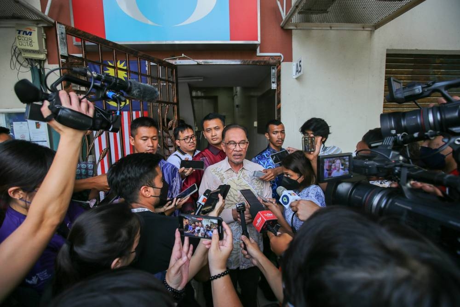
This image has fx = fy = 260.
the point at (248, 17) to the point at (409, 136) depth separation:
6.0 feet
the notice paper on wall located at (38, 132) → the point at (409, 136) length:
10.6 feet
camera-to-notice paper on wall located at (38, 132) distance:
9.0 feet
